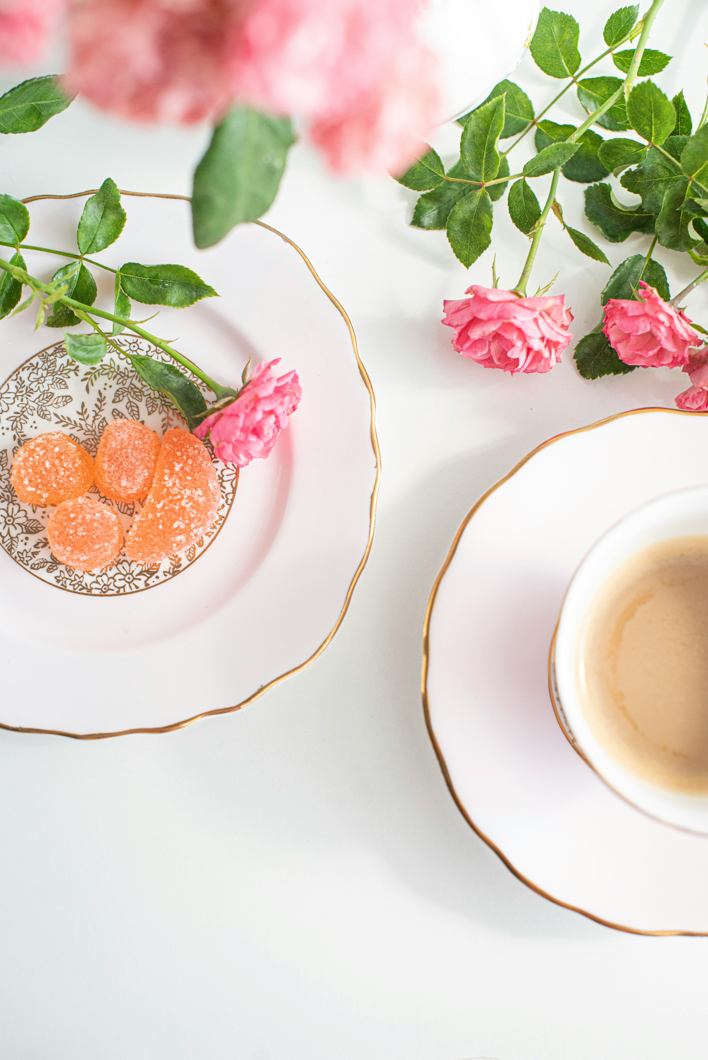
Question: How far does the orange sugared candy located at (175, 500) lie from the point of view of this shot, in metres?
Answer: About 0.238 m

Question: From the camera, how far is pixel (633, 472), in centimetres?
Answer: About 23.9 cm

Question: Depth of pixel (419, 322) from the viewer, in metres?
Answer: About 0.258 m

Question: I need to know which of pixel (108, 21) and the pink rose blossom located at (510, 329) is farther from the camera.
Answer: The pink rose blossom located at (510, 329)

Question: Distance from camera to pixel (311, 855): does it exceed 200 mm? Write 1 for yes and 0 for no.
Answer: 1

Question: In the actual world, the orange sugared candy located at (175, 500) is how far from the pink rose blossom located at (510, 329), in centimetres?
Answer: About 10.5 cm

